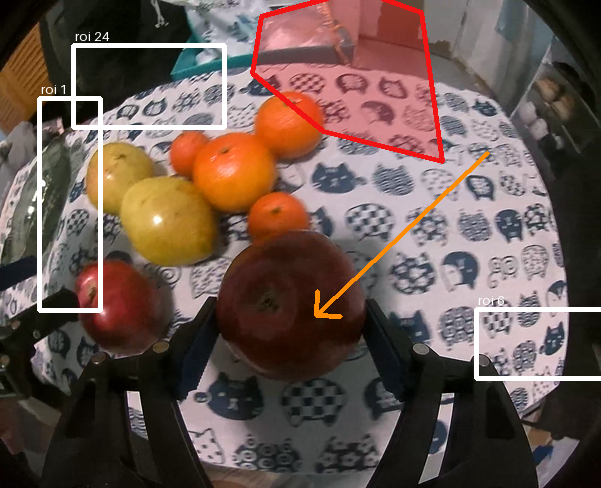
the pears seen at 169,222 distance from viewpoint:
13 cm
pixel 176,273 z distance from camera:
17 cm
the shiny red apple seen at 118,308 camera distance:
11 cm
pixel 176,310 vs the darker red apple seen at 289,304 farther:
pixel 176,310
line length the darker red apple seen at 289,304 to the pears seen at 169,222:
10 cm
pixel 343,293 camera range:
8 cm
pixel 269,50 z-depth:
30 cm
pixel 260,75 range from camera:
23 cm
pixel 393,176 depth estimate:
19 cm
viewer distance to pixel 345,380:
13 cm
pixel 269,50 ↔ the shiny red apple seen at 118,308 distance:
43 cm
